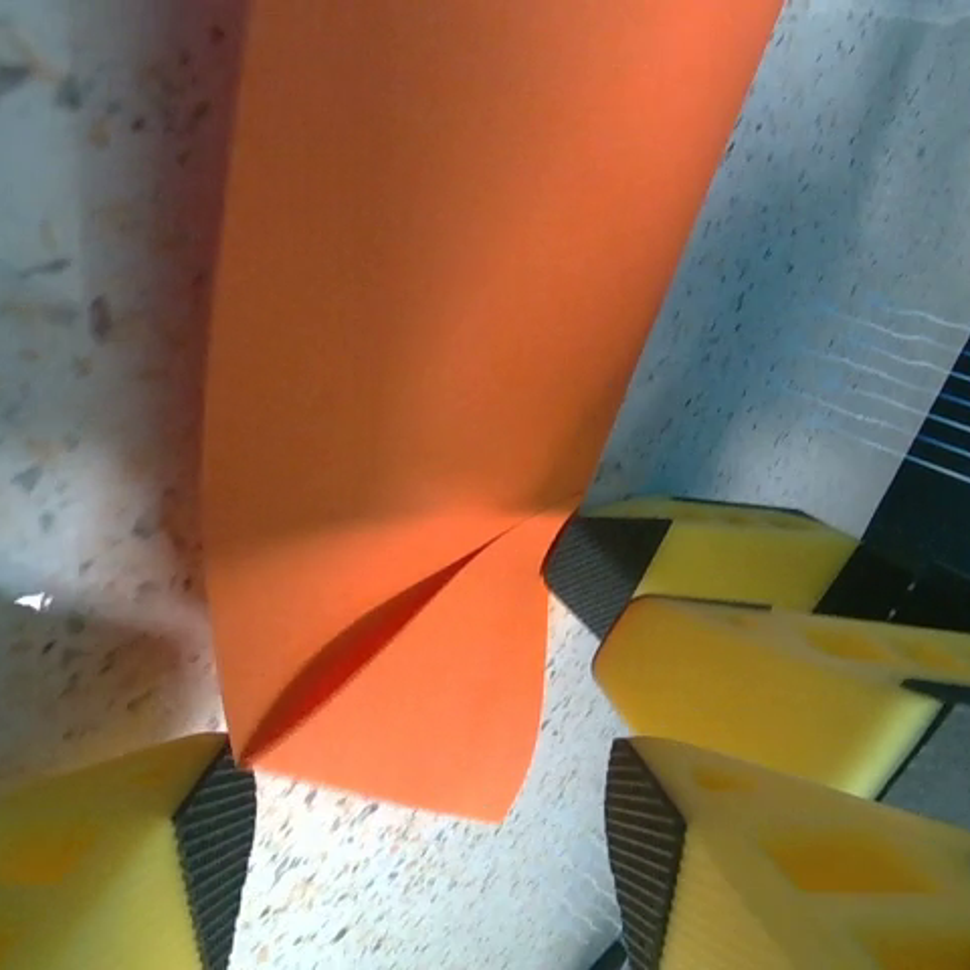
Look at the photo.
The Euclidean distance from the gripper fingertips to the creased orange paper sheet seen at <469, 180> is 7 cm.
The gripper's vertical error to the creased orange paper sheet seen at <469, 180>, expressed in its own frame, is 6 cm up.
